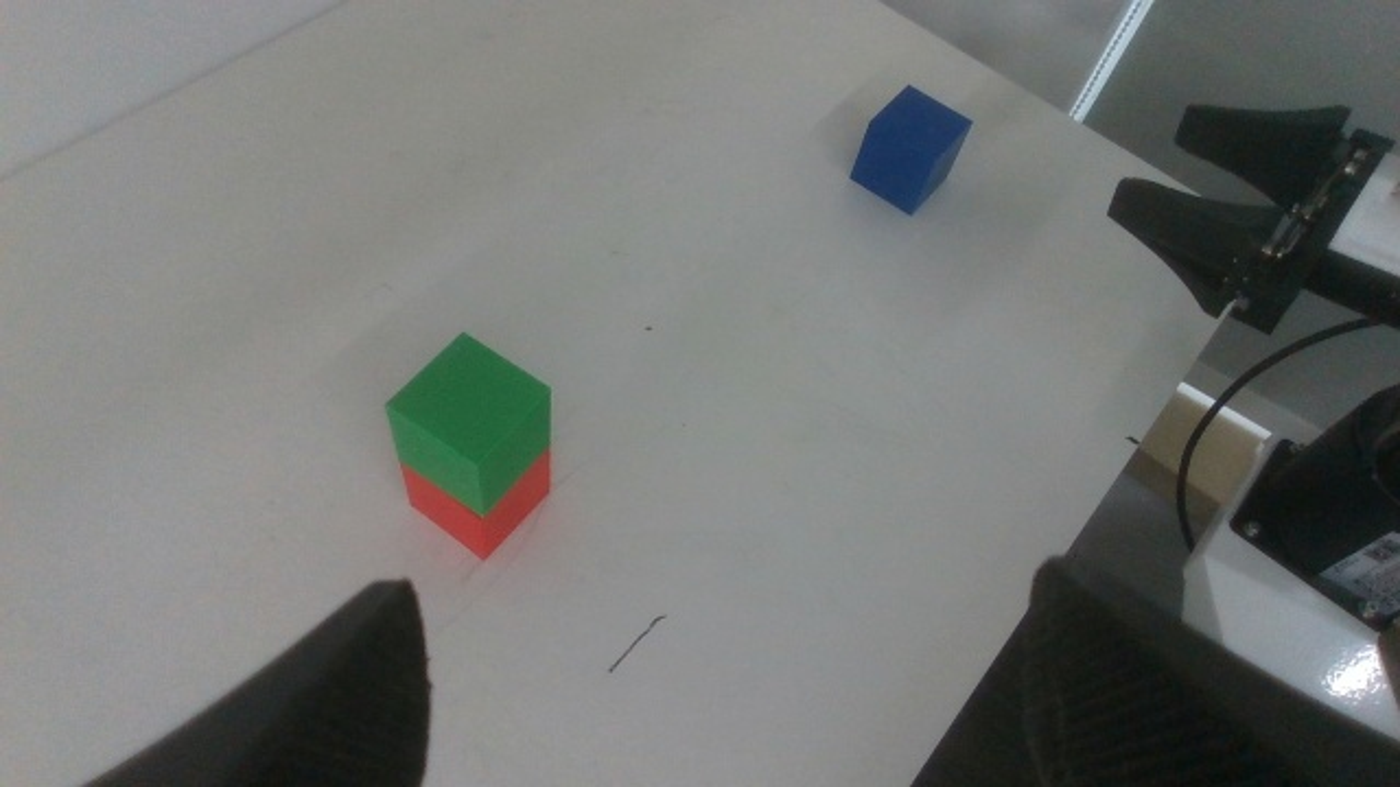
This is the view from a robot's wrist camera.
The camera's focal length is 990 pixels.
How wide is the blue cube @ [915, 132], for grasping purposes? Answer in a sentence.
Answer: A gripper closing on the blue cube @ [915, 132] needs an opening of about 2.4 in.
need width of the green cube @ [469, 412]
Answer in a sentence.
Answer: The breadth of the green cube @ [469, 412] is about 2.7 in.
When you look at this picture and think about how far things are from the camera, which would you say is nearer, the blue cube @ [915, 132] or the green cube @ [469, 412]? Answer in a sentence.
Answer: In the depth comparison of the blue cube @ [915, 132] and the green cube @ [469, 412], the closer one is the green cube.
